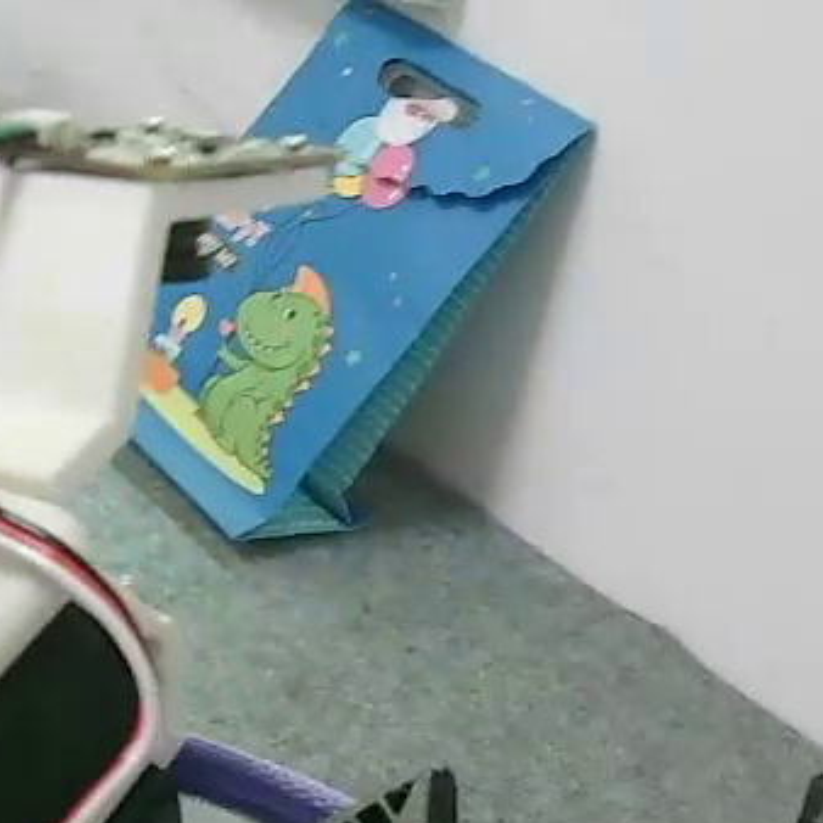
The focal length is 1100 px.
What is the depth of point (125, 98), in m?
0.726
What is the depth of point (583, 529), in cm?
57.0
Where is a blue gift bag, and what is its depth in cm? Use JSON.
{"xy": [346, 271], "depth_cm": 56.2}
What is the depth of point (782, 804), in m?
0.462
